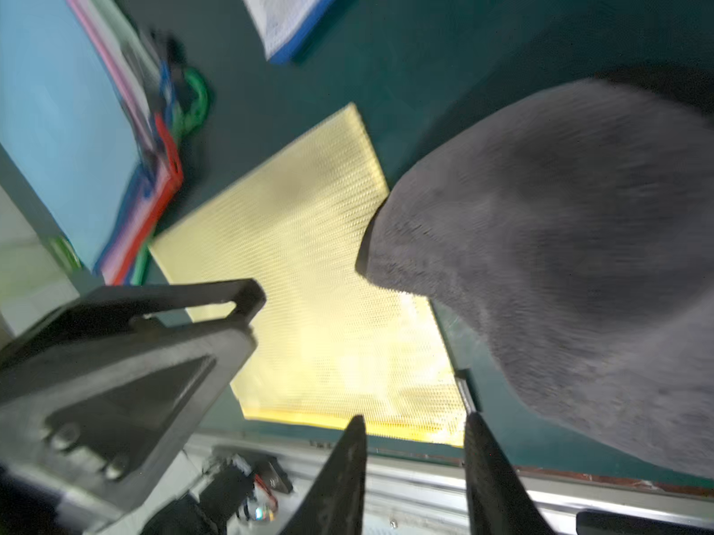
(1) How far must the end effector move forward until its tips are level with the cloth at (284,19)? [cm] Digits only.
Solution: 15.3
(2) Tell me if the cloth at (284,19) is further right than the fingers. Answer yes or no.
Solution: no
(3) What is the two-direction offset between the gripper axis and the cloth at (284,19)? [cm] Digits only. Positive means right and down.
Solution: -7.5, -13.0
